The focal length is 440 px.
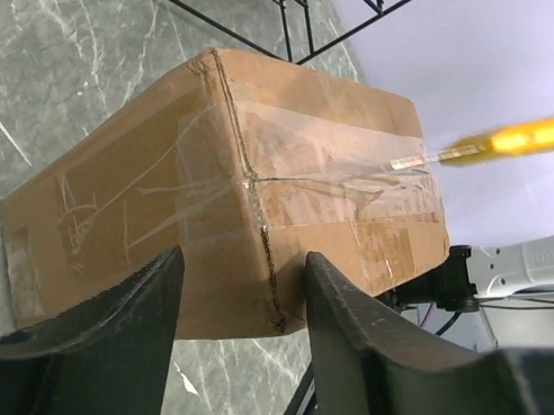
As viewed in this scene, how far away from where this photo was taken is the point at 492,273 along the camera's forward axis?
1.803ft

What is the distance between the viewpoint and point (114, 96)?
0.364 meters

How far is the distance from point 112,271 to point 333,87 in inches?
5.03

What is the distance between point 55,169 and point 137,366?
5.84 inches

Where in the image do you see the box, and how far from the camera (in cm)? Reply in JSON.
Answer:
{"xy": [182, 227], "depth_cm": 15.7}

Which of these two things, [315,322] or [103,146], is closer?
[315,322]

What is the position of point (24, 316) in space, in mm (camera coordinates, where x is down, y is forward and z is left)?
(65, 254, 150)

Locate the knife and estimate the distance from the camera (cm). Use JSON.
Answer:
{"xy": [530, 137], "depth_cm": 11.4}

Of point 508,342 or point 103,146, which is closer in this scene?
point 103,146

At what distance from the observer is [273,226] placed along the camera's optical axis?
0.144 m

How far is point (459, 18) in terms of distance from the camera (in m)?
0.702

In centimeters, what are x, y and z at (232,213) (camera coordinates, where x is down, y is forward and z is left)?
(0.2, 14.2, 1.4)

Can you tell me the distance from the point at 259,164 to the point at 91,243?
98 mm

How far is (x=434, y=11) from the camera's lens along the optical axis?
2.336 ft

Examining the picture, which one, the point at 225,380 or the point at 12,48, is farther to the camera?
the point at 225,380

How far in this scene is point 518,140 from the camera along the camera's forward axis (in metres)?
0.114

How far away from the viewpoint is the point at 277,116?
162mm

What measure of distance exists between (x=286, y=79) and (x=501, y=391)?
0.153 metres

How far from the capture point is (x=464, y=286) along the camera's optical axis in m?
0.582
